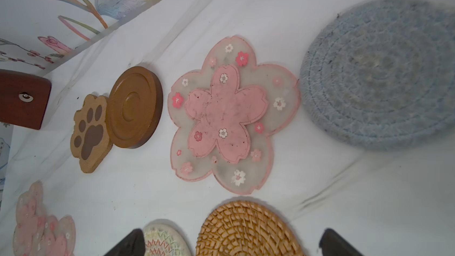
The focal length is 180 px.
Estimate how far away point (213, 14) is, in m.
0.22
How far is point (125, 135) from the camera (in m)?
0.25
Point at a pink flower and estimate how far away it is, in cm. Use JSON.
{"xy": [242, 59], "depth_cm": 18.9}
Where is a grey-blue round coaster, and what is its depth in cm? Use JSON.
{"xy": [398, 70], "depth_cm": 12.5}
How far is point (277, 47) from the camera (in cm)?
17.3
